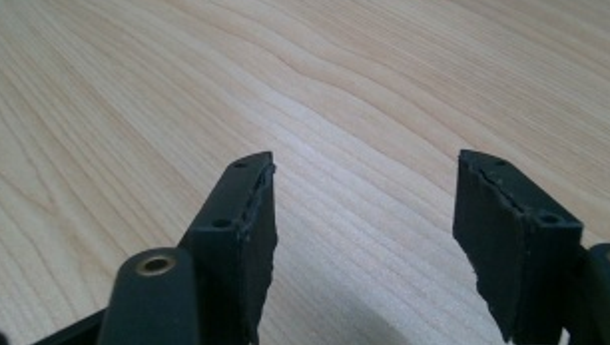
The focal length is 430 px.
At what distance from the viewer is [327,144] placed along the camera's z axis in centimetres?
16.8

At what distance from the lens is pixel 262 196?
85 mm

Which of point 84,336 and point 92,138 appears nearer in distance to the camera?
point 84,336

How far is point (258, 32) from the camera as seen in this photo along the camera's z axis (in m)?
0.21

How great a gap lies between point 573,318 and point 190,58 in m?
0.17

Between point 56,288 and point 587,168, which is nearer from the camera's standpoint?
point 56,288

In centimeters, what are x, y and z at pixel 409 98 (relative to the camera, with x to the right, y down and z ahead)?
(4.6, -3.2, 18.5)

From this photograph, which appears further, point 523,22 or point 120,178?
point 523,22

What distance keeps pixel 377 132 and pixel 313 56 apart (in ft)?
0.17

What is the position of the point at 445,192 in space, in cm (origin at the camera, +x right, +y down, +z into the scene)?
(5.2, 0.7, 15.7)

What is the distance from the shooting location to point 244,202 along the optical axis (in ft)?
0.26

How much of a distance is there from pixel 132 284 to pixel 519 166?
150mm

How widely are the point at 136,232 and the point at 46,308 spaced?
0.101ft

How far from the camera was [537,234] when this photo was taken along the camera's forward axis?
2.60 inches

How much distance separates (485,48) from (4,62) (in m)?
0.22

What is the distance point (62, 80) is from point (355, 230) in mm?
135

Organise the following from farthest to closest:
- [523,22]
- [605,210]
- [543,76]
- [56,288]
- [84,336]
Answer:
[523,22], [543,76], [605,210], [56,288], [84,336]

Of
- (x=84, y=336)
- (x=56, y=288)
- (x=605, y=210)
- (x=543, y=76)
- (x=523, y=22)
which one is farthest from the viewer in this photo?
(x=523, y=22)

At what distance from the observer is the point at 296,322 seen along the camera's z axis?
0.420ft

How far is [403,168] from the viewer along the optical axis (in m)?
0.16

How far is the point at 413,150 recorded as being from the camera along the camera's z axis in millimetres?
168

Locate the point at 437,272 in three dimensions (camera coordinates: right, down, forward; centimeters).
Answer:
(4.3, 3.2, 13.9)

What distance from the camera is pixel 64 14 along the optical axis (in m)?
0.21
